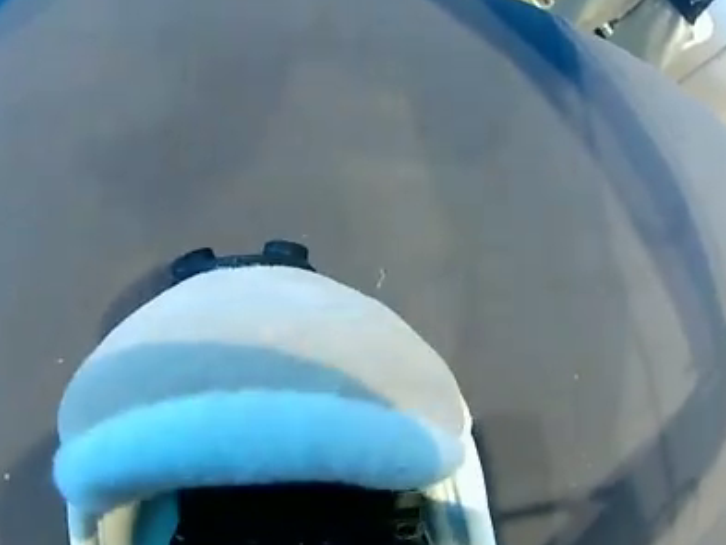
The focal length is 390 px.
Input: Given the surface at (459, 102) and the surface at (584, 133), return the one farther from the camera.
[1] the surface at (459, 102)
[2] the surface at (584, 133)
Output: 2
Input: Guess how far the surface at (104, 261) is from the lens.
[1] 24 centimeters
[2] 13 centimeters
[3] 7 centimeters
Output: 2
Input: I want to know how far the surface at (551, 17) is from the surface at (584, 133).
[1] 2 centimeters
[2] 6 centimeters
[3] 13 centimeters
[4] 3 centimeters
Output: 3
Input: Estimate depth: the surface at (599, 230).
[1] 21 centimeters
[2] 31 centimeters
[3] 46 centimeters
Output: 1
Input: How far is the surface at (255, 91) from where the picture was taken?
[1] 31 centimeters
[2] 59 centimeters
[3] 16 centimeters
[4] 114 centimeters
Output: 3
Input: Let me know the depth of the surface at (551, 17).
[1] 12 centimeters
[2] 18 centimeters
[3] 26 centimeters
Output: 3
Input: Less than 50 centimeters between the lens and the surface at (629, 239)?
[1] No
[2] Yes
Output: 2
